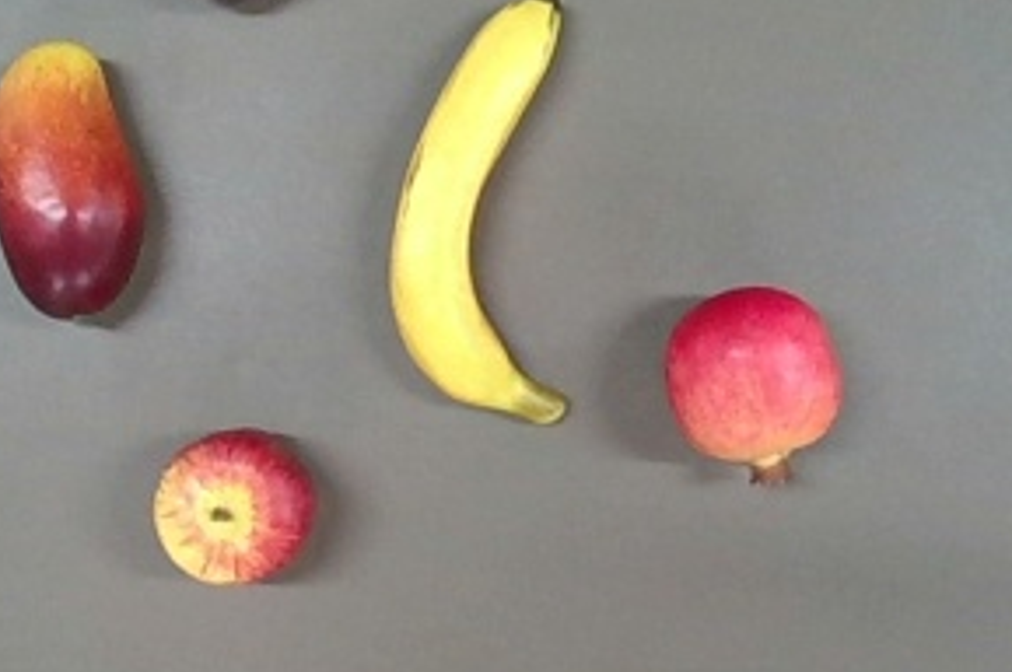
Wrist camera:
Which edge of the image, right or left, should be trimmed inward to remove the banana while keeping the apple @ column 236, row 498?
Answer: right
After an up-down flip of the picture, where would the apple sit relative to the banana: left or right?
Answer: left
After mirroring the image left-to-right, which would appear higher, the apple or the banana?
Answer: the banana
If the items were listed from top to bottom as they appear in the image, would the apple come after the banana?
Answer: yes
